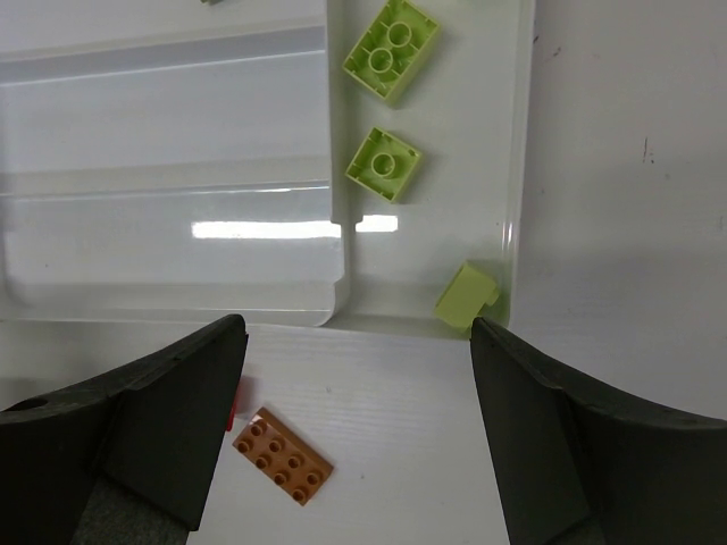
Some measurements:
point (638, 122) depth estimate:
0.239 metres
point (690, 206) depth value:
0.239 metres
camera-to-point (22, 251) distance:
0.319 metres
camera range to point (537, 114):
0.248 metres
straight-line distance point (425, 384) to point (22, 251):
0.302 metres
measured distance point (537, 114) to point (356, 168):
0.106 metres
